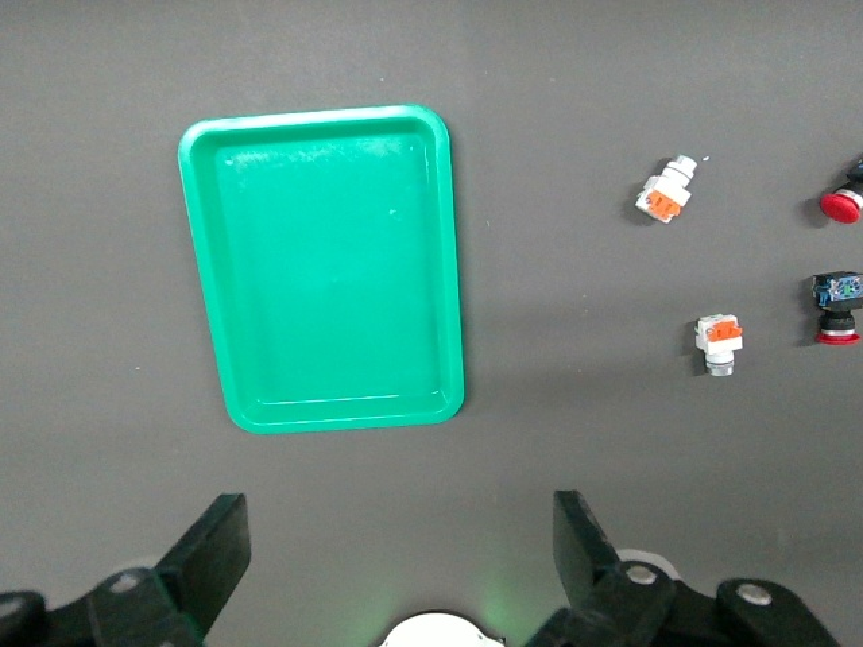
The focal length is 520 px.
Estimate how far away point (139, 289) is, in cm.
56.7
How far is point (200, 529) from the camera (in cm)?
12.8
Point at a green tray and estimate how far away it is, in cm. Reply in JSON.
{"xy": [324, 270], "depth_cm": 56.1}
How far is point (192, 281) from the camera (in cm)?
56.5
